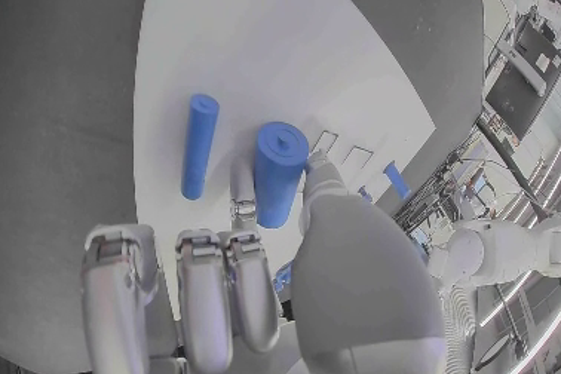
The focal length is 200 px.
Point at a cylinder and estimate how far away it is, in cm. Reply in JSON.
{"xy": [204, 110], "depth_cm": 8.4}
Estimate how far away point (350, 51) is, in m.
0.11
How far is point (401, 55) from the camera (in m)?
0.14
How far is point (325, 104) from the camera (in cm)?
13.4
